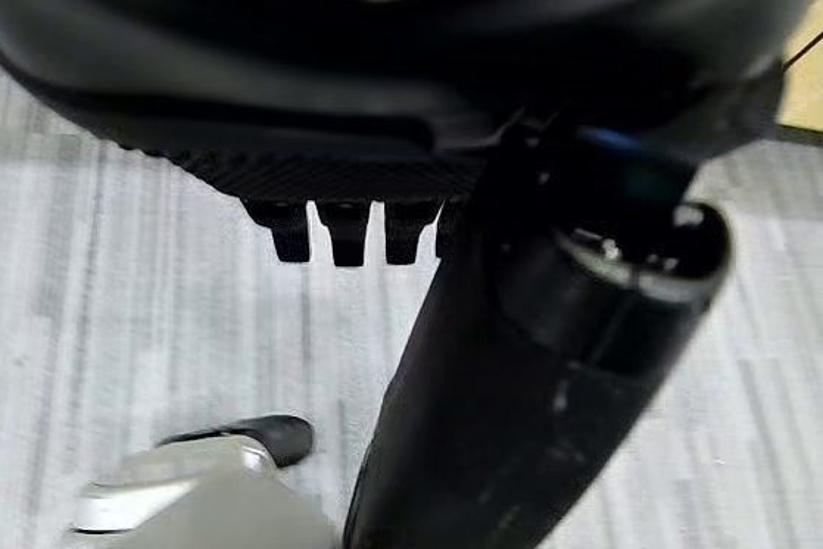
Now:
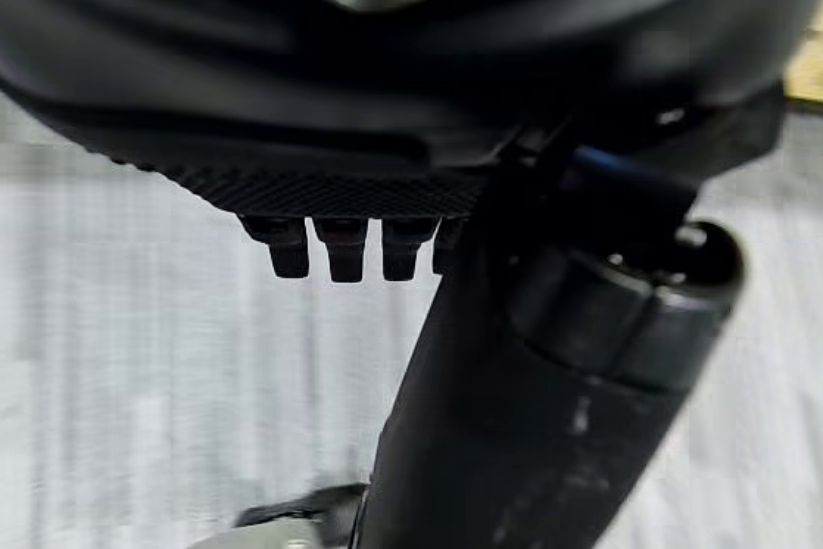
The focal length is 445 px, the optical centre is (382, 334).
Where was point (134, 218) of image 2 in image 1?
[149, 200]
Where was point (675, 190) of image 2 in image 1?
on the gripper
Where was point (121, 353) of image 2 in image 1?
[130, 314]
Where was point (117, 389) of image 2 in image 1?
[124, 345]
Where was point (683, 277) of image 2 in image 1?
on the gripper
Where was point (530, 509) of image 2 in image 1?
on the gripper
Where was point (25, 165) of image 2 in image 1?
[54, 152]
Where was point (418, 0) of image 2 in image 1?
on the gripper
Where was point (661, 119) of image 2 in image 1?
on the gripper
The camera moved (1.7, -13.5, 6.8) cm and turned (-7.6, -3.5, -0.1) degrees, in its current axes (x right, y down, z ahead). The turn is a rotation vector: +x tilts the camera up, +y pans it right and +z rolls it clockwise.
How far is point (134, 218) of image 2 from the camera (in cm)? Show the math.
In image 1: (149, 200)
Lens distortion: small
Corrected for the turn = (149, 200) rotated by (7.6, 3.5, 0.1) degrees = (172, 137)
Parallax in y = 137 - 218 = -81 px
Pixels from centre = 137 - 334 = -197 px
Depth = (focal length × move down - pixels from centre × move ahead) / parallax = (445 × (-13.5) - (-197) × 6.8) / (-81) = (-6007.5 - (-1339.6)) / (-81) = -4667.9 / (-81) = 57.6 cm
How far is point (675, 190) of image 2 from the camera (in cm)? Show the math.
In image 1: it moves with the camera, so can't triangulate
Depth ≈ 5.0 cm
